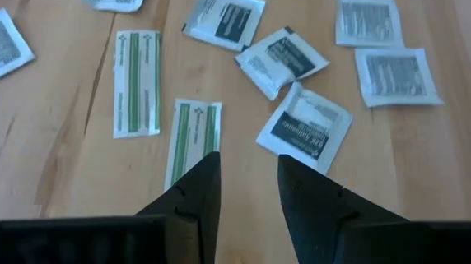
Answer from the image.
Which way along the image's horizontal axis does the square white packet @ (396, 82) need to go to meet the green-striped strip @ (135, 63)? Reply with left or right.

left

If the gripper moves 5cm forward, will its fingertips undershoot the square white packet? Return a boolean.

true

